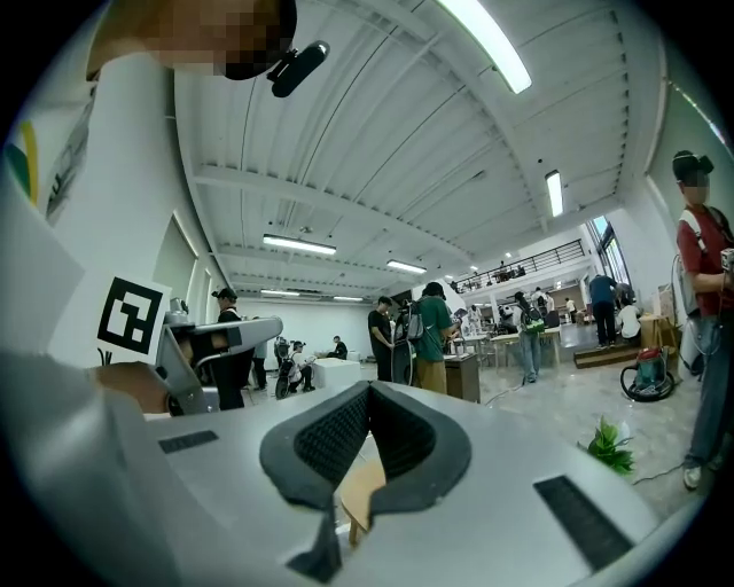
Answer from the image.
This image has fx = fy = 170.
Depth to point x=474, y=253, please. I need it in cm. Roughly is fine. 406
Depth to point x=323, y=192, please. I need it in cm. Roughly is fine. 198
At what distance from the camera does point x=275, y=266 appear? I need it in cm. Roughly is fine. 403
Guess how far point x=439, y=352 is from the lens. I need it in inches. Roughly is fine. 57
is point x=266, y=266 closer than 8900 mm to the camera yes
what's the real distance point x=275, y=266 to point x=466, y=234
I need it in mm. 4442
